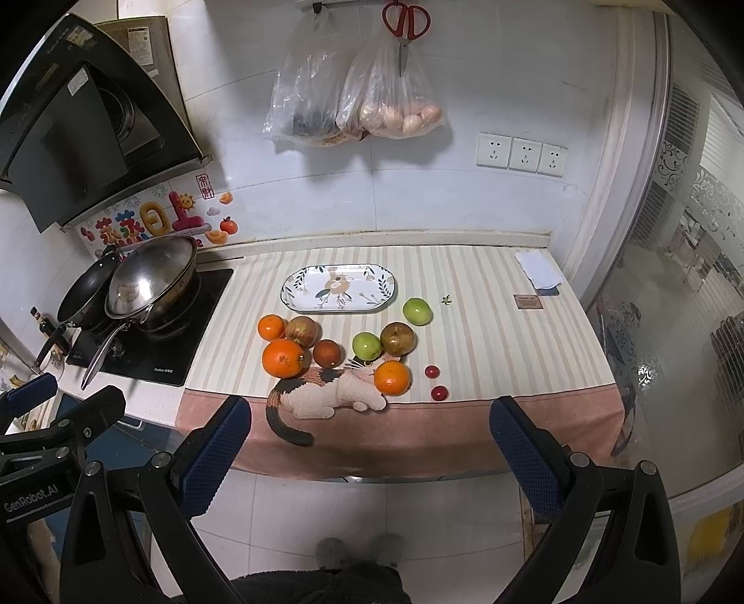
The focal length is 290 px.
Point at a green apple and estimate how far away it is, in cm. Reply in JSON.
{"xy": [416, 310], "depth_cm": 60.0}
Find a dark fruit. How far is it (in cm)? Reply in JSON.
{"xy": [327, 353], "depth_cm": 54.4}
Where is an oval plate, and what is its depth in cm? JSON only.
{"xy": [339, 287], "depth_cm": 70.9}
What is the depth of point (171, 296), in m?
0.573
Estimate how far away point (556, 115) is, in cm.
46.8
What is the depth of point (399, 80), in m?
0.423
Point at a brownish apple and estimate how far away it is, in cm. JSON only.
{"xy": [396, 339], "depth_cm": 54.3}
